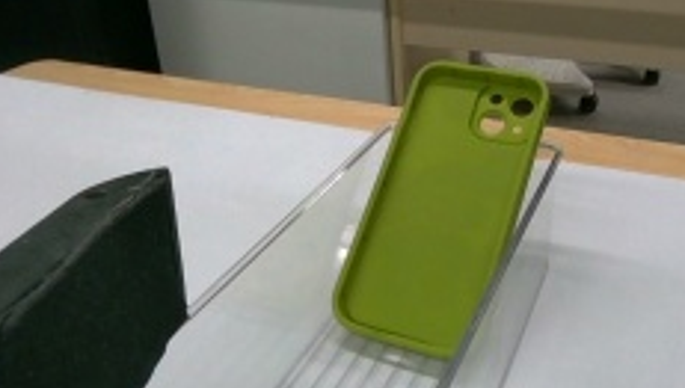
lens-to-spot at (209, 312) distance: 0.248 m.
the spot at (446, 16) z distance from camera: 1.543 m.
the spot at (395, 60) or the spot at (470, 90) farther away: The spot at (395, 60).
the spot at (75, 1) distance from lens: 1.596 m.
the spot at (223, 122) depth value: 0.558 m.
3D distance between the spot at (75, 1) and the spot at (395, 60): 0.785 m.
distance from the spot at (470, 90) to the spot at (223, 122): 0.272 m.
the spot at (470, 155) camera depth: 0.330 m.
